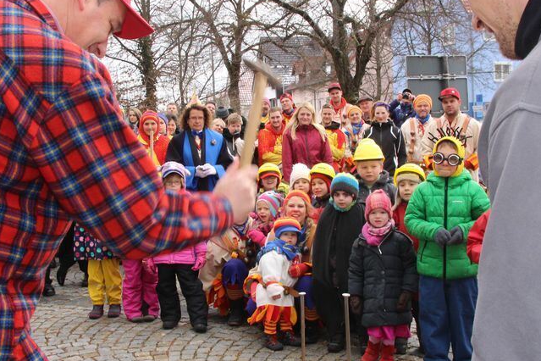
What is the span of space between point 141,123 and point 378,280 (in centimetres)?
426

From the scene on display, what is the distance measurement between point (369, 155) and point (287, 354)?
6.38ft

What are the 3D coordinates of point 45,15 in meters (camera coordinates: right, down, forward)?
(-0.59, -0.43, 1.77)

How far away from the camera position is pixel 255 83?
2.33 m

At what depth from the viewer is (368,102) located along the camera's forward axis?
42.5 ft

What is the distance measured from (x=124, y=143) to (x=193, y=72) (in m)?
22.3

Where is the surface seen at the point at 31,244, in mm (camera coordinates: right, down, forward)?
(-602, 161, 1681)

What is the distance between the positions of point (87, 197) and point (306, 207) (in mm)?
4618

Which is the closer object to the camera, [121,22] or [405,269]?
[121,22]

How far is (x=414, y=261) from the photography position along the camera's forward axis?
515cm

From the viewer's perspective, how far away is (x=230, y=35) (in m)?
19.5

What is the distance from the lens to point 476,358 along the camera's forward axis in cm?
113

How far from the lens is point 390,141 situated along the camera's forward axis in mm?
9333

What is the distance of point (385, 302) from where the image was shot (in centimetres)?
507

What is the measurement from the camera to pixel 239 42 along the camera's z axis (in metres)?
19.6

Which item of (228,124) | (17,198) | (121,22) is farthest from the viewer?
(228,124)

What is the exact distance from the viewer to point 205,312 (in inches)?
250

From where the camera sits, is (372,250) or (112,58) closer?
(372,250)

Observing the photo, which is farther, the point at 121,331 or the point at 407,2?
the point at 407,2

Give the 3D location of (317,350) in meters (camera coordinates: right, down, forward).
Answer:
(0.40, 1.45, 5.66)

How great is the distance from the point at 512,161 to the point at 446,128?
736 cm

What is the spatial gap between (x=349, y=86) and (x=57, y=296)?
44.1ft

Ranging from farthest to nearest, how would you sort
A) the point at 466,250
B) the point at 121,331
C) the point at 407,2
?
the point at 407,2 > the point at 121,331 > the point at 466,250
